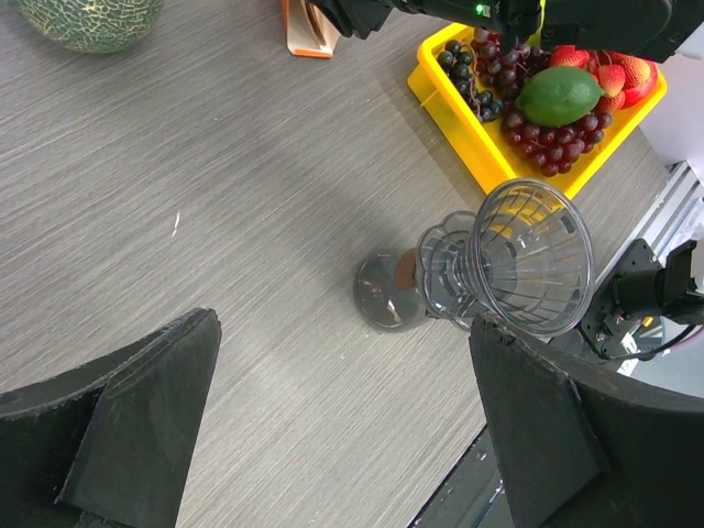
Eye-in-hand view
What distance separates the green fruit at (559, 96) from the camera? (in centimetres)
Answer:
48.5 centimeters.
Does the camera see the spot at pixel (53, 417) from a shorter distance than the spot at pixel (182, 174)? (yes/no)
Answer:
Yes.
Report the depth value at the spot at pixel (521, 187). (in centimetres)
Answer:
28.6 centimeters.
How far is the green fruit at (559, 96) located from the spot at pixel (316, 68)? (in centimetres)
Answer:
27.6 centimeters.
